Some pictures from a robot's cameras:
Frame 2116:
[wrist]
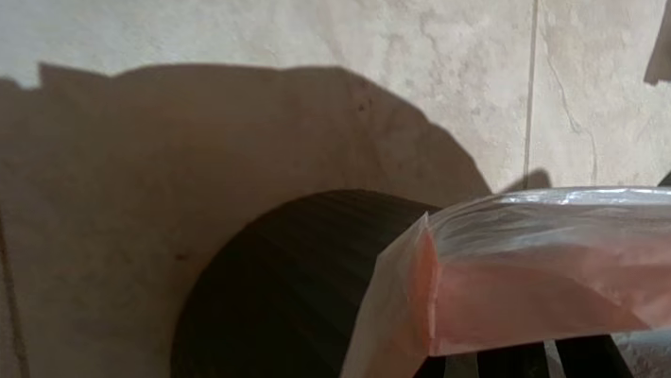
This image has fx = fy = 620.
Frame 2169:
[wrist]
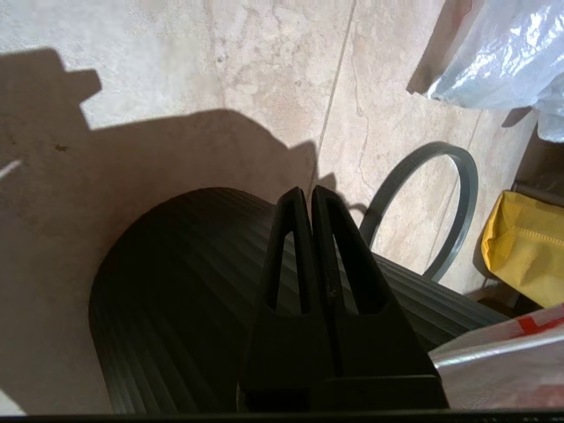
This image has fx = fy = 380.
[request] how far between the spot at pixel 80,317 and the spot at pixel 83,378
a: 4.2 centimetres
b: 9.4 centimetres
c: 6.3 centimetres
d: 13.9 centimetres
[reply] c
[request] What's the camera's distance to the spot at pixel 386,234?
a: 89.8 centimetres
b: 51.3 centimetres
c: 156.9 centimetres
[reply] b
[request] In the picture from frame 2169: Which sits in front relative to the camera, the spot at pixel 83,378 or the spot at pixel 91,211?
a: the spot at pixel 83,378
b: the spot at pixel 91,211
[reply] b
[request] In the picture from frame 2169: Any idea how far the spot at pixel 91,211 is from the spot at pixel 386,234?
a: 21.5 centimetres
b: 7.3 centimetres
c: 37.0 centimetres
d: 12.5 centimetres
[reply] c
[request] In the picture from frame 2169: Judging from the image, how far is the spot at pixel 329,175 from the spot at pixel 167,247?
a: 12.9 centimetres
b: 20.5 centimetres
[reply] b
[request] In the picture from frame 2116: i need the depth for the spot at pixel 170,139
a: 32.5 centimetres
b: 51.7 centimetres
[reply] a
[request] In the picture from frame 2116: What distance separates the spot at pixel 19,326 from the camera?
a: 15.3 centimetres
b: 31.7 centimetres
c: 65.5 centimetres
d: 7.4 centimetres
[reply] b
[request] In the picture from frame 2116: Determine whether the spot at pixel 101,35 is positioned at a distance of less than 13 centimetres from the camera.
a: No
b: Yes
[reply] a
